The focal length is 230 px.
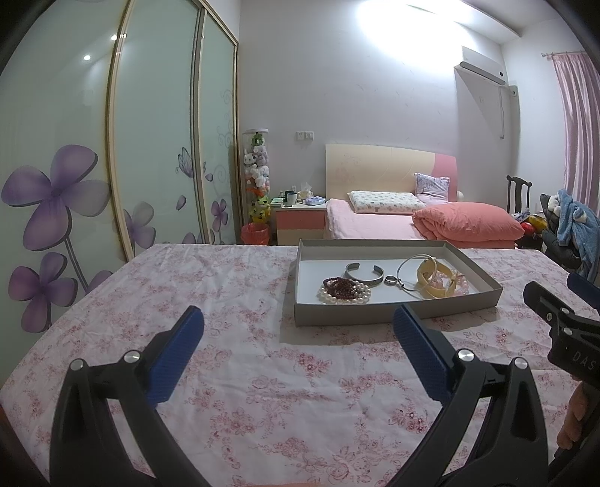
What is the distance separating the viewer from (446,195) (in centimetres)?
198.5

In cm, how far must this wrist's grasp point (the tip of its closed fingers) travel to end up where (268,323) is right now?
16.2

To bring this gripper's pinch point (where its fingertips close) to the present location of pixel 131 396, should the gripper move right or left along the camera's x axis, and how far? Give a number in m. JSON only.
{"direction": "left", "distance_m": 0.047}

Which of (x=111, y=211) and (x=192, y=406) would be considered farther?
(x=111, y=211)

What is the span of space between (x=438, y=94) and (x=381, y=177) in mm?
1233

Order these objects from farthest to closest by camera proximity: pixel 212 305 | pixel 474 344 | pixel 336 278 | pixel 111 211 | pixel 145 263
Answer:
pixel 111 211 → pixel 145 263 → pixel 336 278 → pixel 212 305 → pixel 474 344

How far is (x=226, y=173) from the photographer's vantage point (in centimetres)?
190.9

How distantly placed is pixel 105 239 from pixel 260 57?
2.22 metres

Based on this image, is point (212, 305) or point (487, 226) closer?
point (212, 305)

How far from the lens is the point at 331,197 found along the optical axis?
2.17m

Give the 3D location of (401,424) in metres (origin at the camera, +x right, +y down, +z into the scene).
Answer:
(0.087, 0.153, 0.137)

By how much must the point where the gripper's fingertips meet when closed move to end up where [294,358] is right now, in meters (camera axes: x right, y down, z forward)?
(-0.005, 0.085, 0.091)

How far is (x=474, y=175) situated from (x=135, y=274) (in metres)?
3.01

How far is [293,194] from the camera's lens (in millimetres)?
2050

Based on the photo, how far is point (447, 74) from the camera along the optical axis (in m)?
1.64

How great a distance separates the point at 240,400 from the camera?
0.556 feet

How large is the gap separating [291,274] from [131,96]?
104.4 cm

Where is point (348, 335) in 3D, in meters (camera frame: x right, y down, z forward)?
(0.057, 0.107, 0.250)

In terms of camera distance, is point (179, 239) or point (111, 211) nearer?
point (111, 211)

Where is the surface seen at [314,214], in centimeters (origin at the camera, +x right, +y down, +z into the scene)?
(13.0, -25.9, 198.0)

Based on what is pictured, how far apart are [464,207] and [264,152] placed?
1688 millimetres

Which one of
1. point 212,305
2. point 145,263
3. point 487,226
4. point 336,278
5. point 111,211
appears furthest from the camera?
point 487,226

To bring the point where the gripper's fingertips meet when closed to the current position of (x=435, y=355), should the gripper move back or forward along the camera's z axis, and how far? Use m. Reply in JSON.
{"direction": "back", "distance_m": 0.067}

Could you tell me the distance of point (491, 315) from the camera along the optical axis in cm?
24.3

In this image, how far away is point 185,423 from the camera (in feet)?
0.45

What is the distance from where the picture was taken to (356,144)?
6.727 feet

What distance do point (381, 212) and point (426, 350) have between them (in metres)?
1.84
